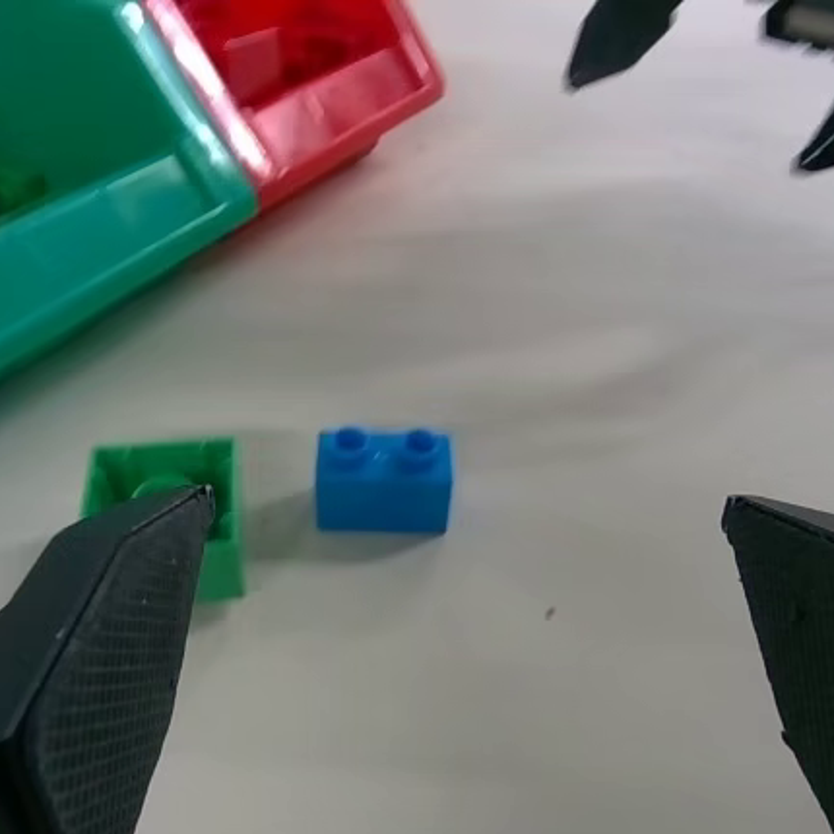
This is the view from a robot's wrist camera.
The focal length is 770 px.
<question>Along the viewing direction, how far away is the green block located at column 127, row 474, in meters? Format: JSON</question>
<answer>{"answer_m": 0.167}</answer>
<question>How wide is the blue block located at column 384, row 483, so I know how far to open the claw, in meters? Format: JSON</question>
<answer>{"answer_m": 0.030}</answer>
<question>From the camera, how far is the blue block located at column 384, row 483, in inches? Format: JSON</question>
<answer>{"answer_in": 6.7}</answer>
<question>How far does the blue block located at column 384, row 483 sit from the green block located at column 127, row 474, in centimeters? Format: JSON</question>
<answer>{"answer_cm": 5.7}</answer>
